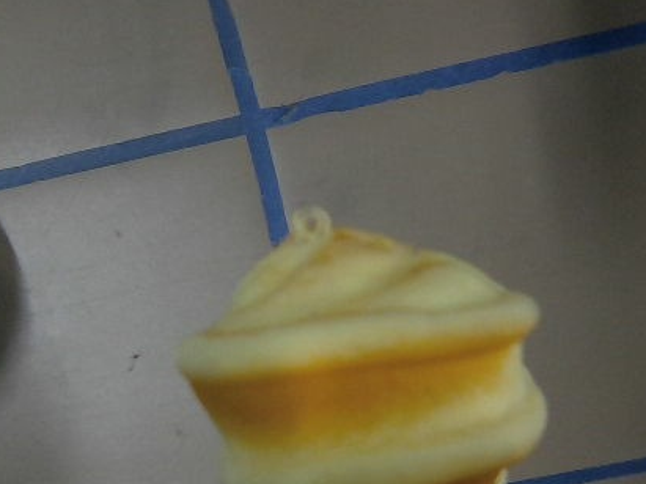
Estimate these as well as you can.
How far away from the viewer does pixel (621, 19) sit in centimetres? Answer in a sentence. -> Measured from the camera, pixel (621, 19) is 34.3 cm away.
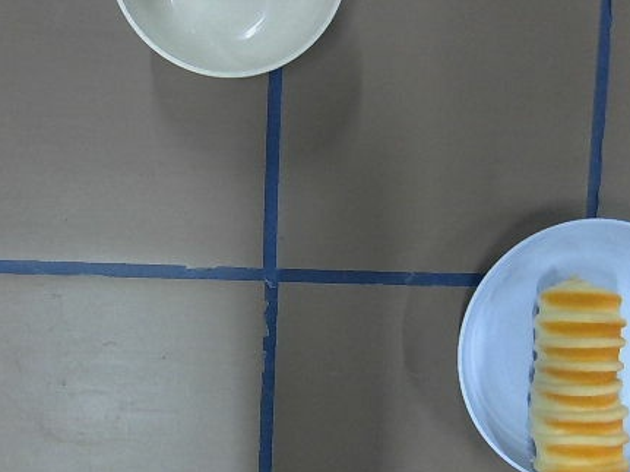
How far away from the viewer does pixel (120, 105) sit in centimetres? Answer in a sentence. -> Measured from the camera, pixel (120, 105) is 48.8 cm away.
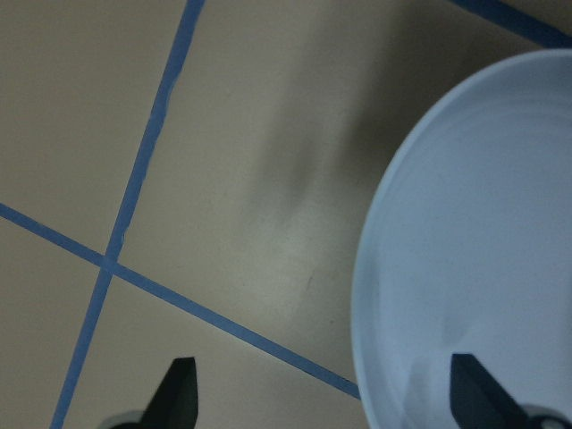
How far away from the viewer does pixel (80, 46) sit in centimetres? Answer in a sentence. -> Measured from the camera, pixel (80, 46) is 25.0 cm away.
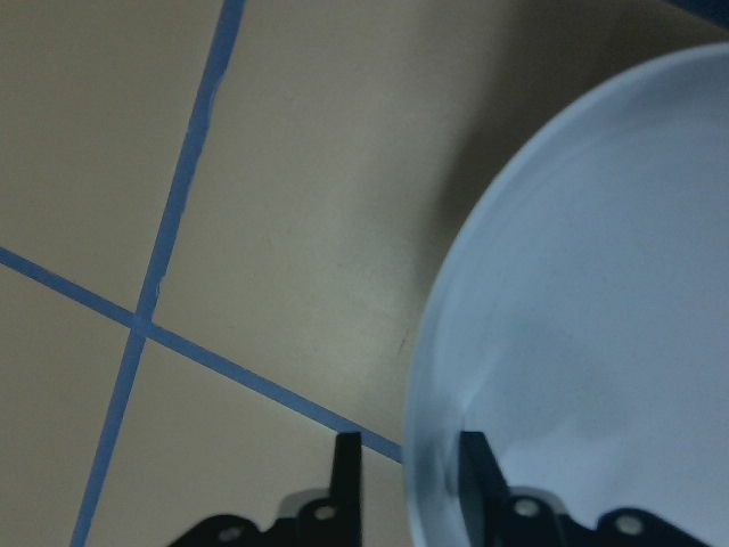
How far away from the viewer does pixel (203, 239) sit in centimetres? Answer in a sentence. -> Measured from the camera, pixel (203, 239) is 25.9 cm away.
